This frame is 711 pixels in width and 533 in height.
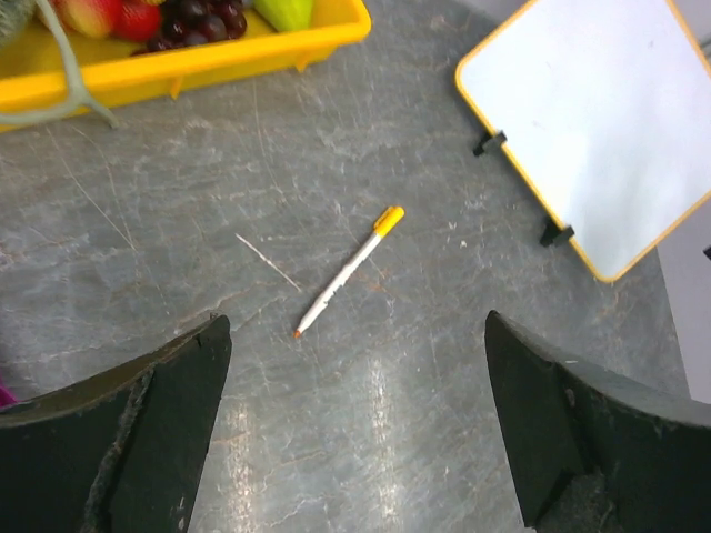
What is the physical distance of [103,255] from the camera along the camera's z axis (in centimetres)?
28.8

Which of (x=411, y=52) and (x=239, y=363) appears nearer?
(x=239, y=363)

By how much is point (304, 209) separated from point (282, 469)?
21.0 cm

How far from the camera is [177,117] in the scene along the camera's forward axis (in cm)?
33.7

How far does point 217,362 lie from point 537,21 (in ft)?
1.813

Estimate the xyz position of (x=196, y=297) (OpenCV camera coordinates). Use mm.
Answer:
(-121, 21, 316)

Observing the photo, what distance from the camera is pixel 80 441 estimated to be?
70mm

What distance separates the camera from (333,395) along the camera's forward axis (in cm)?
35.8

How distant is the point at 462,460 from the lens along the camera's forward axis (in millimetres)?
418

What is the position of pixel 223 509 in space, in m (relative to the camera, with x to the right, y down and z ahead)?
(-0.094, 0.165, 0.294)

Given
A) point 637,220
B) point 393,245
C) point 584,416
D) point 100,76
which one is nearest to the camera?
point 584,416

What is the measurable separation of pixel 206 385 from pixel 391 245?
1.035ft

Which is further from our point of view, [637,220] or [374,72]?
[637,220]

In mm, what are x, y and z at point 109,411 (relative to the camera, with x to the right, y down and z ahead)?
(-46, 26, 79)

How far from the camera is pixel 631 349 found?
2.099 feet

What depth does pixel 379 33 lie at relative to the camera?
1.604 feet

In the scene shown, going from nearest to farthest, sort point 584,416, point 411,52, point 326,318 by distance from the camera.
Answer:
point 584,416, point 326,318, point 411,52

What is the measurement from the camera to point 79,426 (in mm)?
70

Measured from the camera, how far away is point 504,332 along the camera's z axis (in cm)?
12.5

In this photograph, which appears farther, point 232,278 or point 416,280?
point 416,280

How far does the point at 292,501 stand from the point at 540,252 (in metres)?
0.421

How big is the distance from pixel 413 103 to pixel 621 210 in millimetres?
308

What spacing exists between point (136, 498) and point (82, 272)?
24.1 cm
